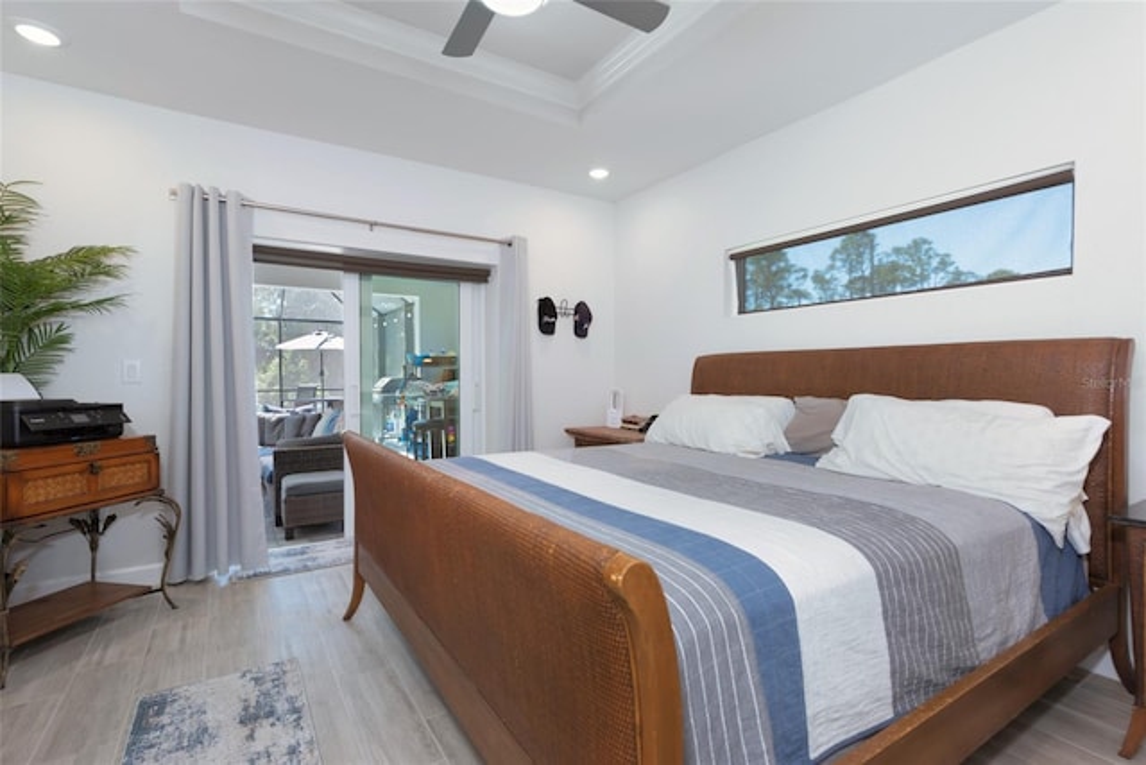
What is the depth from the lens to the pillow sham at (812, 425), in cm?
254.9
